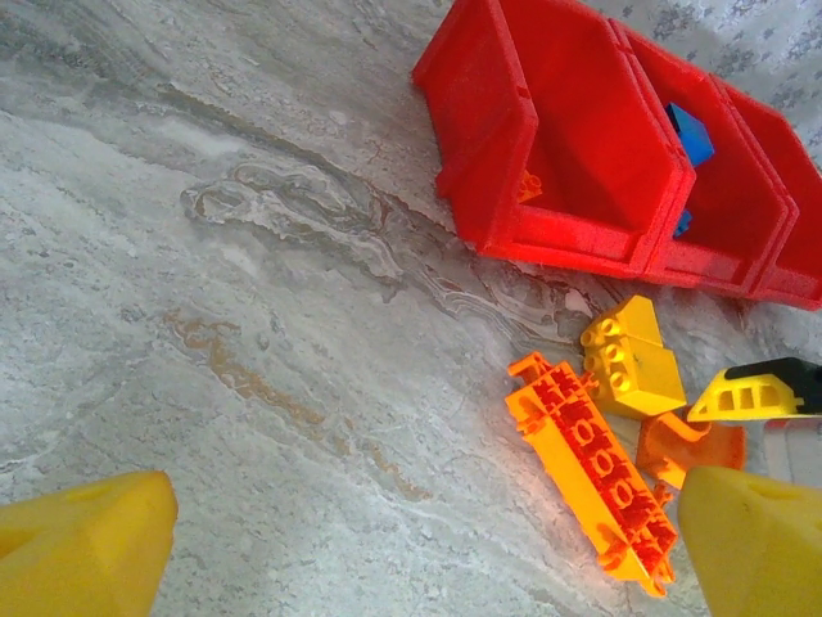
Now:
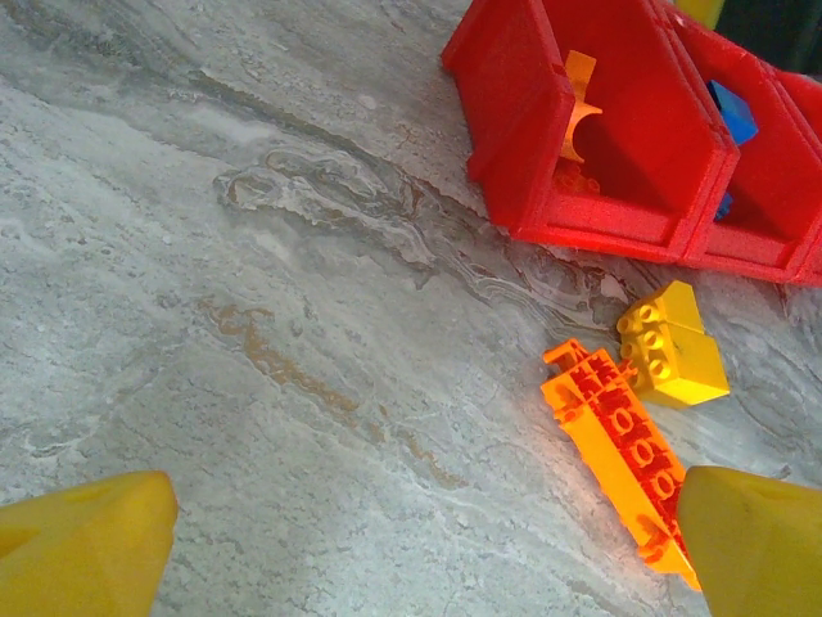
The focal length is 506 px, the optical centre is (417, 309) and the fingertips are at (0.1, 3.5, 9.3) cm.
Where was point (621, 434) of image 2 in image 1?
[582, 445]
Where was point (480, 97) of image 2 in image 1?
[450, 114]
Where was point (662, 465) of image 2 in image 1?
[621, 475]
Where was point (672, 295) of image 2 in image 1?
[632, 309]
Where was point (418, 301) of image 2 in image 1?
[385, 315]
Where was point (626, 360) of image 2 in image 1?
[588, 373]
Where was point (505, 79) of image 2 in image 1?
[473, 98]
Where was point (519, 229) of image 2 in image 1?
[486, 244]
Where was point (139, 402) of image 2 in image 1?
[100, 417]
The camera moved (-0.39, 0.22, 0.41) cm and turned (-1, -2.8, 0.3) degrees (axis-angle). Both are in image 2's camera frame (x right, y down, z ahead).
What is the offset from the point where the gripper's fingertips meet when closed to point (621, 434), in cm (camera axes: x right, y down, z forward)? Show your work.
Match in image 1: (582, 445)
Lens distortion: small, but the shift is too small to rely on once the turn is undone
Depth by eye ≈ 22.5 cm
Right of the camera = (x − centre x) × depth ÷ focal length = (621 − 417) × 22.5 ÷ 506 = 9.1 cm
Down from the camera = (y − centre y) × depth ÷ focal length = (434 − 309) × 22.5 ÷ 506 = 5.6 cm
Offset = (right, down, depth) − fingertips = (9.1, 5.6, 22.5) − (0.1, 3.5, 9.3) = (9.0, 2.1, 13.2) cm
Is that point where the fingertips would close? no
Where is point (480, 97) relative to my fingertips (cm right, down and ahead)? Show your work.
Match in image 1: (450, 114)
Lens distortion: small
Without the rotation = (450, 114) rotated by (1, 2.8, -0.3) degrees = (474, 103)
Parallax in x = 474 − 480 = -6 px, too small to triangulate
Depth by eye ≈ 29.2 cm
Right of the camera = (x − centre x) × depth ÷ focal length = (480 − 417) × 29.2 ÷ 506 = 3.6 cm
Down from the camera = (y − centre y) × depth ÷ focal length = (97 − 309) × 29.2 ÷ 506 = -12.2 cm
Offset = (right, down, depth) − fingertips = (3.6, -12.2, 29.2) − (0.1, 3.5, 9.3) = (3.5, -15.7, 19.9) cm
Is that point where the fingertips would close? no
